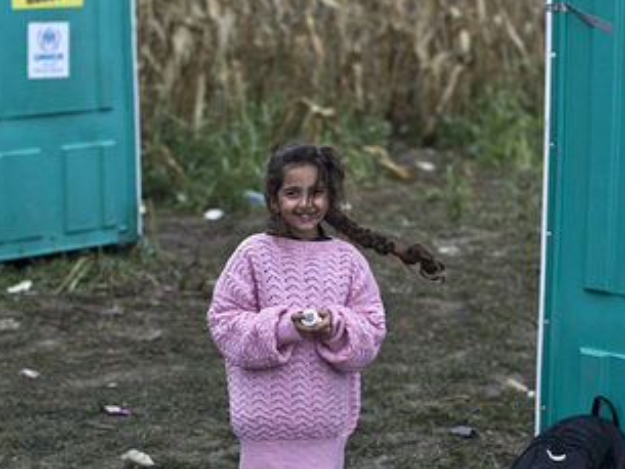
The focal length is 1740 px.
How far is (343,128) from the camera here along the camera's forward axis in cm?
1459

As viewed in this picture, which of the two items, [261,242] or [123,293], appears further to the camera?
[123,293]

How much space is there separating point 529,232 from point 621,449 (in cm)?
647

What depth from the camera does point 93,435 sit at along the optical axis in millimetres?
7561

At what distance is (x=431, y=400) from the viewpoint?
816 centimetres

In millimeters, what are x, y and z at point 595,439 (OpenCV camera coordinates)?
(922, 668, 5682)

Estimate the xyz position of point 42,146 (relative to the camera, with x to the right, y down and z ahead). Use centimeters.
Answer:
(-164, -53, 1057)

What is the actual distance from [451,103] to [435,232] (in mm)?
3868

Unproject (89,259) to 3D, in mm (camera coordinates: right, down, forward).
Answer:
(-1390, 153, 10832)

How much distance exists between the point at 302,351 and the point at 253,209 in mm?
7522

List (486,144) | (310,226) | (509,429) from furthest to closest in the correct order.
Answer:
(486,144) → (509,429) → (310,226)

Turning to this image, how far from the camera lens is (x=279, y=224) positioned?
5.11 meters

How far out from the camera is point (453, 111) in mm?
15870

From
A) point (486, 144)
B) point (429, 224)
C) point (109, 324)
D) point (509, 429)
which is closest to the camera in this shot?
point (509, 429)

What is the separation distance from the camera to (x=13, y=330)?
941 cm

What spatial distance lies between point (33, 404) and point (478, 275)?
371 cm

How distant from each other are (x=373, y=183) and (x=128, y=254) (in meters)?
3.31

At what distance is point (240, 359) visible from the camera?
501cm

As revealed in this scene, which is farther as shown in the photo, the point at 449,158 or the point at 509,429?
the point at 449,158

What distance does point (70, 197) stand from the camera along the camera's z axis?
425 inches

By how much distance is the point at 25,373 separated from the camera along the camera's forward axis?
28.1 feet

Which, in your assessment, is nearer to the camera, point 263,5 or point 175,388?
point 175,388

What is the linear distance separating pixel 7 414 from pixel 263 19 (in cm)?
707
